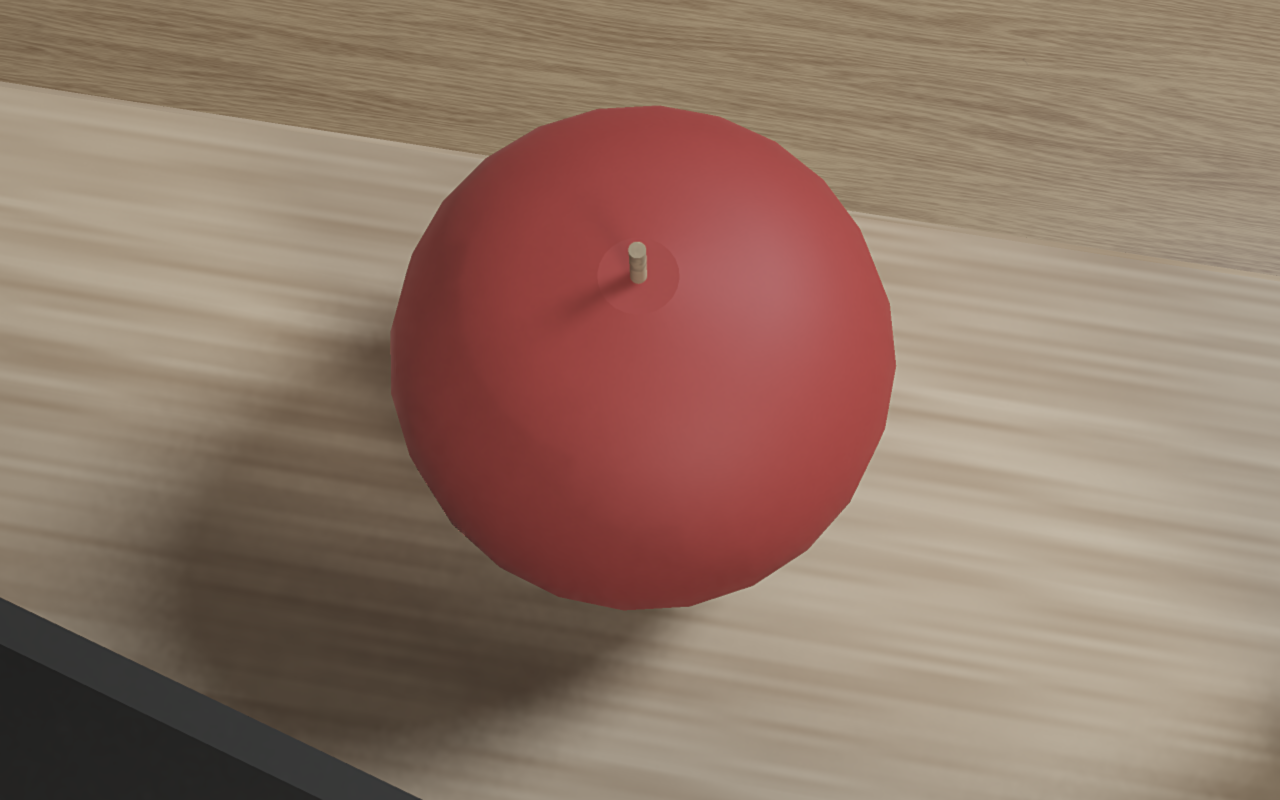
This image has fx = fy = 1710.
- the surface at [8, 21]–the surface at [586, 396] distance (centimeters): 94.5
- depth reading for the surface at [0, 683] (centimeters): 31.2
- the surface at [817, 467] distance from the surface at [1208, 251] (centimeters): 82.5
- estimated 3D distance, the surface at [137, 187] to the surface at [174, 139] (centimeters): 1.2
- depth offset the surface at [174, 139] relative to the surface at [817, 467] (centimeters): 8.3
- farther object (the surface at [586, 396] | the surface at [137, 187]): surface at [137, 187]
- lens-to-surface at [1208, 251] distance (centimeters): 102.0
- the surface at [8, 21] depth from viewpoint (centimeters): 107.8
